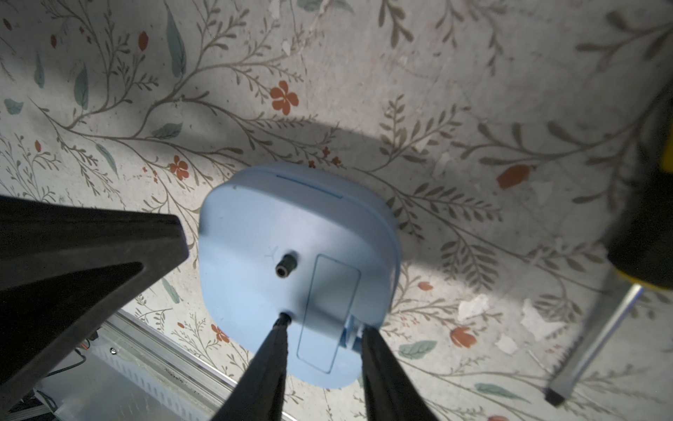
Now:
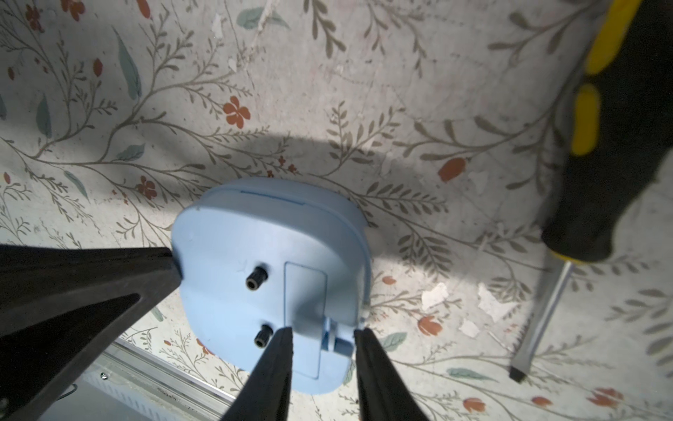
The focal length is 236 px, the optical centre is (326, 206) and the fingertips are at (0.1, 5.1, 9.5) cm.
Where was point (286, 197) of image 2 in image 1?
[324, 188]
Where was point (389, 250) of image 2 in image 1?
[430, 255]
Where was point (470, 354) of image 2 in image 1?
[503, 371]
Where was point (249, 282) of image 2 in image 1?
[279, 269]
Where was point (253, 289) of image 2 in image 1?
[282, 277]
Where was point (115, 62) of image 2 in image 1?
[162, 37]
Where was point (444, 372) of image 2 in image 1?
[472, 386]
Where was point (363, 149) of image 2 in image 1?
[417, 147]
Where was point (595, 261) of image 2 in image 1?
[667, 288]
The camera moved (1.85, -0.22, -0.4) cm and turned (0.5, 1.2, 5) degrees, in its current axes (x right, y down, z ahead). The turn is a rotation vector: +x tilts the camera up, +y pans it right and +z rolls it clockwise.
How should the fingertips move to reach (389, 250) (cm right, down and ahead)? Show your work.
Match in image 1: (430, 255)
Lens distortion: small
Without the rotation = (430, 255) rotated by (-0.5, -1.2, -5) degrees = (428, 248)
Disparity in x = 428 − 389 = 39 px
Pixels from centre = 428 − 326 = 102 px
Depth = (focal length × move right − pixels from centre × move ahead) ÷ disparity = (236 × 1.85 − 102 × (-0.4)) ÷ 39 = (436.6 − (-40.8)) ÷ 39 = 477.4 ÷ 39 = 12.2 cm
Right of the camera = (x − centre x) × depth ÷ focal length = (389 − 326) × 12.2 ÷ 236 = 3.3 cm
Down from the camera = (y − centre y) × depth ÷ focal length = (250 − 206) × 12.2 ÷ 236 = 2.3 cm
From the fingertips = (right, down, depth) − fingertips = (3.3, 2.3, 12.2) − (0.1, 5.1, 9.5) = (3.2, -2.8, 2.7) cm
Would closing now pinch that exact spot? no
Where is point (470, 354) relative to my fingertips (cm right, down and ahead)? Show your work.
Match in image 1: (503, 371)
Lens distortion: small
Without the rotation = (503, 371) rotated by (-0.5, -1.2, -5) degrees = (510, 356)
Disparity in x = 510 − 470 = 40 px
Pixels from centre = 510 − 326 = 184 px
Depth = (focal length × move right − pixels from centre × move ahead) ÷ disparity = (236 × 1.85 − 184 × (-0.4)) ÷ 40 = (436.6 − (-73.6)) ÷ 40 = 510.2 ÷ 40 = 12.8 cm
Right of the camera ≈ 7.8 cm
Down from the camera ≈ 7.5 cm
From the fingertips = (right, down, depth) − fingertips = (7.8, 7.5, 12.8) − (0.1, 5.1, 9.5) = (7.7, 2.4, 3.3) cm
Would closing now pinch that exact spot? no
